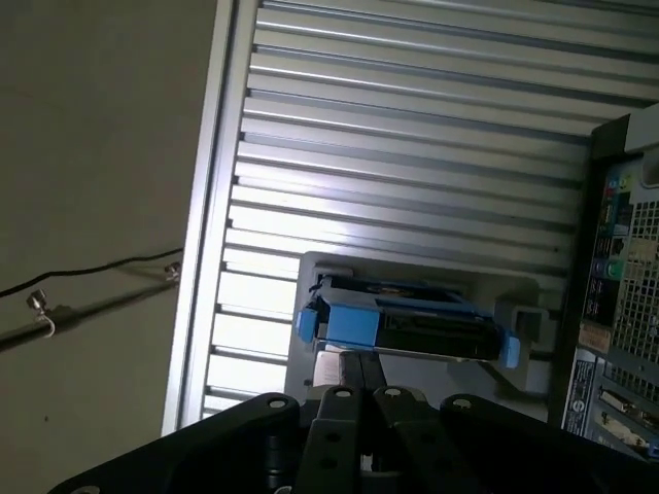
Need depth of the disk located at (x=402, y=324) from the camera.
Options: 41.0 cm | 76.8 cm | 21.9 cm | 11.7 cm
21.9 cm
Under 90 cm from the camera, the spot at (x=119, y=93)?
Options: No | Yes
No
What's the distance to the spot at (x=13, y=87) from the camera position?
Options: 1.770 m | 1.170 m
1.170 m
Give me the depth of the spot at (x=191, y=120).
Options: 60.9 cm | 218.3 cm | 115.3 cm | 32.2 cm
115.3 cm
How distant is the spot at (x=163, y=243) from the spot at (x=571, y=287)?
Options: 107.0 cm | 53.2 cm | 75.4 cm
107.0 cm
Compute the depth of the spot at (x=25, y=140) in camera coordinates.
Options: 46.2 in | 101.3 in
46.2 in
